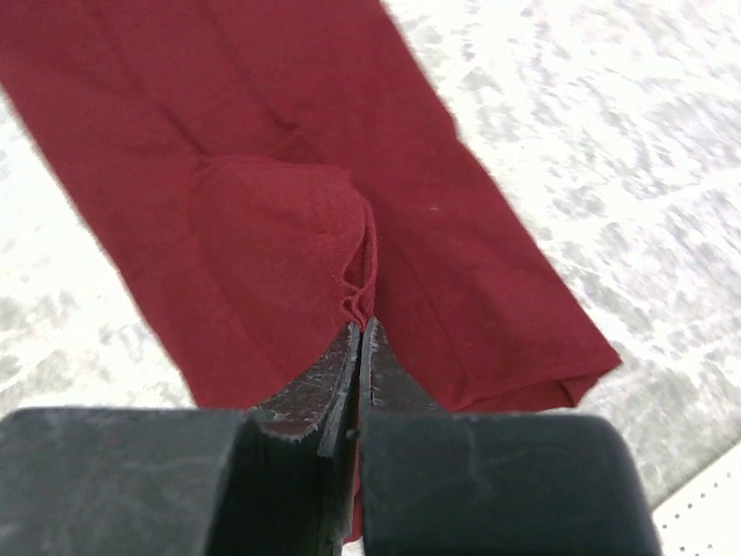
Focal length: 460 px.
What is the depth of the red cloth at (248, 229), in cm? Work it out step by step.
Actual size ≈ 24.9 cm
Edges: (139, 304), (439, 100)
Apparent size = √((439 − 139)² + (304 − 100)²) = 363 px
Depth = focal length × actual size / apparent size = 460 × 24.9 / 363 = 31.6 cm
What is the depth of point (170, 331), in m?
0.307
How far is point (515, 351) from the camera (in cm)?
31.3
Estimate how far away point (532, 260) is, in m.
0.320
